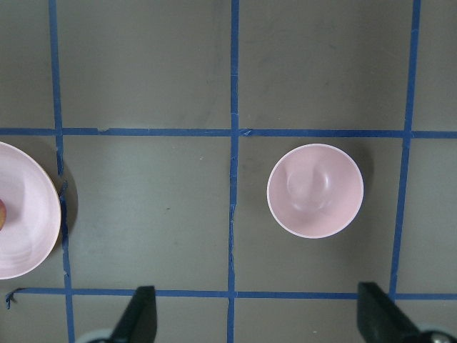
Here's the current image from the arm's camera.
To center on the apple seen at x=2, y=205, the arm must translate left.
Along the gripper's pointing direction, the small pink bowl seen at x=315, y=189 lies ahead of the fingertips by 300 mm.
To bring the jaws onto the small pink bowl seen at x=315, y=189 vertically in the wrist view, the gripper should travel 4 mm up.
The approach depth from the fingertips to the apple seen at x=2, y=205 is about 295 mm.
